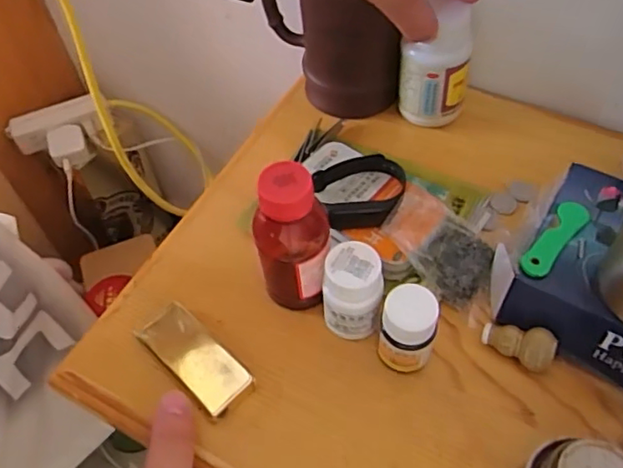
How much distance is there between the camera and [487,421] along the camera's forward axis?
1.084ft

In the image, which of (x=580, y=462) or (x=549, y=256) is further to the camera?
(x=549, y=256)

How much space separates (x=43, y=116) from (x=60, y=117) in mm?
20

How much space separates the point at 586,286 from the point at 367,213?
5.31 inches

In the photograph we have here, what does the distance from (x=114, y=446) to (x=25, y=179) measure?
389 mm

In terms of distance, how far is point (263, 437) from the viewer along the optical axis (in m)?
0.330

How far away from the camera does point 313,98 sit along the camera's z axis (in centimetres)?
48.2

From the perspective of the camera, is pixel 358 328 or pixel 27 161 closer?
pixel 358 328

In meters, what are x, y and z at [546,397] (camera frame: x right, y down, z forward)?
(0.136, 0.094, 0.340)

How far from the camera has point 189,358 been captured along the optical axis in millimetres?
348

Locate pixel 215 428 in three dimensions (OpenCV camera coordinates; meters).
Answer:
(-0.054, 0.110, 0.334)

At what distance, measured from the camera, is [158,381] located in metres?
0.356

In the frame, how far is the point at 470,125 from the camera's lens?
0.472 m

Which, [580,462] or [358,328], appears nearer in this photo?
[580,462]

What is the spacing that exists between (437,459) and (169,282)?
0.202 meters

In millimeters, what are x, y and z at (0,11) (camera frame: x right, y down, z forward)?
(-355, -254, 672)

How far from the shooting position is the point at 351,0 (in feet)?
1.272

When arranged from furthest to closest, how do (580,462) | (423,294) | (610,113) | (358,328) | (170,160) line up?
(170,160) > (610,113) > (358,328) > (423,294) > (580,462)

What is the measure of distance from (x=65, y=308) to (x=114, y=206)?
1.141ft

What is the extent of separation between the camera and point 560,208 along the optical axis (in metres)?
0.359

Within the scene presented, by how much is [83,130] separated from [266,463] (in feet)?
1.828

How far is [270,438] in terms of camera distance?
1.080 ft

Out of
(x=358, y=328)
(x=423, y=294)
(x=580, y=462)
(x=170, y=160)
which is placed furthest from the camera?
(x=170, y=160)
